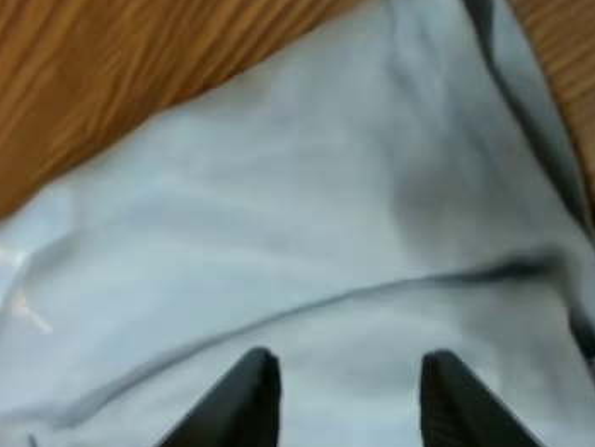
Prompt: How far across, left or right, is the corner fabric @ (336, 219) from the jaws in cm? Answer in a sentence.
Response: The side offset from the fingertips to the corner fabric works out to 0.4 cm left.

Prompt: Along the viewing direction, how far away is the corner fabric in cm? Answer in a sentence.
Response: Relative to the camera, the corner fabric sits at a depth of 16.0 cm.

